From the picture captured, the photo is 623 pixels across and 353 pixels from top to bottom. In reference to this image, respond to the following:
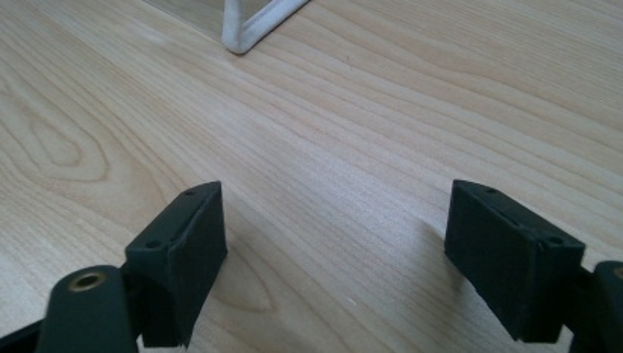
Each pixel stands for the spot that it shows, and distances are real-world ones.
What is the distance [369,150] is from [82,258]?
10.3cm

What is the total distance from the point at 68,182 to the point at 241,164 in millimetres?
62

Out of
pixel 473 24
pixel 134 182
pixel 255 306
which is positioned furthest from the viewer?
pixel 473 24

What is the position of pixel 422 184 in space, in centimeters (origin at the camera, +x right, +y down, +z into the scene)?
(3.9, 0.3, 11.8)

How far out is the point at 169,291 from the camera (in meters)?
0.06

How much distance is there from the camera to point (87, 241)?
10.6cm

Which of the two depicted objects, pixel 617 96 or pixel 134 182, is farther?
pixel 617 96

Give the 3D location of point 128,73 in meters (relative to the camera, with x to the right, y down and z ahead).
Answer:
(-0.081, -0.046, 0.144)

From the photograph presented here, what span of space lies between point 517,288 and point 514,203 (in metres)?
0.02

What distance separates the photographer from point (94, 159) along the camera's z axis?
0.12 meters

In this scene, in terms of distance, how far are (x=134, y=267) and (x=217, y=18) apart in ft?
0.46

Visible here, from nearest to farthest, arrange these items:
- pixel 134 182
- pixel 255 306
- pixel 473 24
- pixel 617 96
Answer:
1. pixel 255 306
2. pixel 134 182
3. pixel 617 96
4. pixel 473 24

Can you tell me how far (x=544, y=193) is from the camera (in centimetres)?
11.6

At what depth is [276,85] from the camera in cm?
14.1

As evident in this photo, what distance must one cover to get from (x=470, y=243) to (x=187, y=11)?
167 mm

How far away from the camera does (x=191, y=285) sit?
6.8 centimetres

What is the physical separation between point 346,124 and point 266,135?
0.03 meters

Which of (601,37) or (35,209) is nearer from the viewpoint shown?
(35,209)

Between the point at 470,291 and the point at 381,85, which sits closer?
the point at 470,291

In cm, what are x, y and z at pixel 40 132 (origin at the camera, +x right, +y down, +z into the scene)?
(-10.7, -1.7, 12.8)

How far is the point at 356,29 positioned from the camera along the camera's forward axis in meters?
0.16

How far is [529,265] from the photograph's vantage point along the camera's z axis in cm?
6.2

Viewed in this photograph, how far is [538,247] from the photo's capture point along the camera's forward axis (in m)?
0.06
